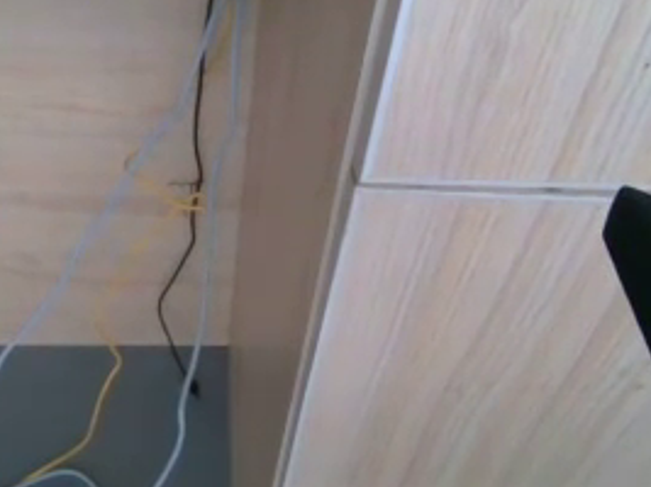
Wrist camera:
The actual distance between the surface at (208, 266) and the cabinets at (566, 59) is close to 769 millimeters.
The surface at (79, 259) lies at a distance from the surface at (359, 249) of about 728 millimeters.
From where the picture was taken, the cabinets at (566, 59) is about 358 millimeters away.
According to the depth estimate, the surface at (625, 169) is 417 millimeters from the camera.
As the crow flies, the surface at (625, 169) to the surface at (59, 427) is 901 millimeters.
